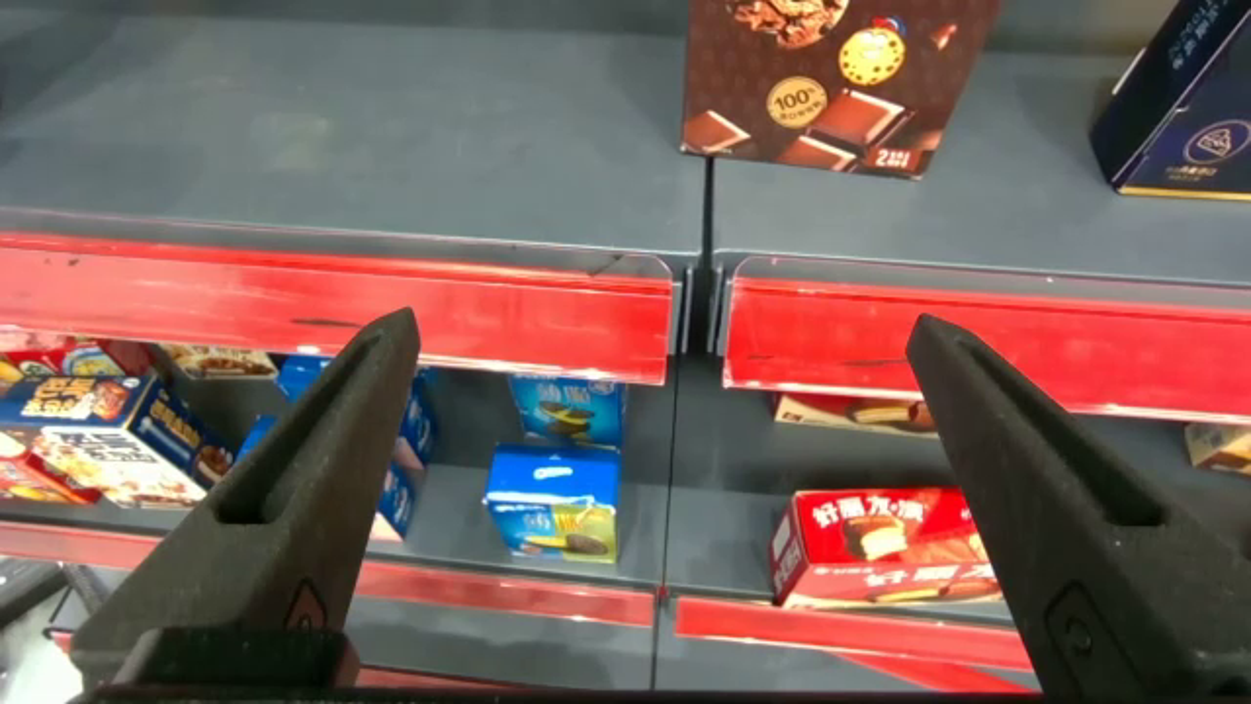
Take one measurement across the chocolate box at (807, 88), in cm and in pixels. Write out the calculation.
Real size ≈ 9.1 cm
Edges: (685, 88), (964, 88)
Size in pixels = 964 - 685 = 279 px
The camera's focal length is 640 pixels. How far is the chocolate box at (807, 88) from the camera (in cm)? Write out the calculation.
Distance from the camera = focal length × real size / size in pixels = 640 × 9.1 / 279 = 20.9 cm
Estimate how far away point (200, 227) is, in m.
0.23
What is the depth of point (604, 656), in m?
0.65
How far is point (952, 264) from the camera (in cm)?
21.1
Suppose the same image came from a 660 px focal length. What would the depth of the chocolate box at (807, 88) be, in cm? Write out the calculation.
Distance from the camera = focal length × real size / size in pixels = 660 × 9.1 / 279 = 21.5 cm
